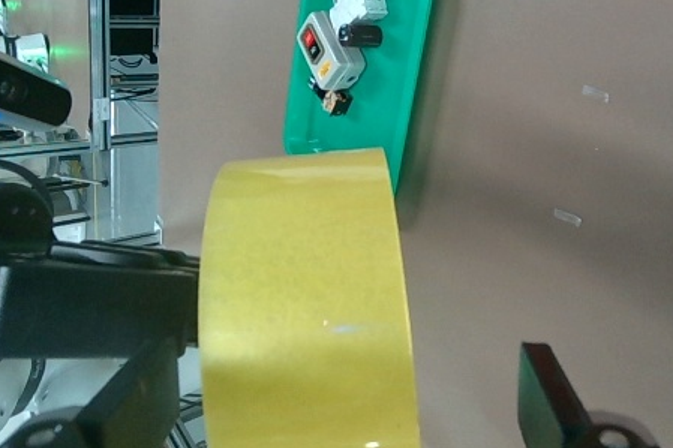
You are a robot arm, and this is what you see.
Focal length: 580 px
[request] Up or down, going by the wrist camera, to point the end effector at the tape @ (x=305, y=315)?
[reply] Up.
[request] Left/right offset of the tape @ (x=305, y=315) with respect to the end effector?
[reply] Left 1.1cm.
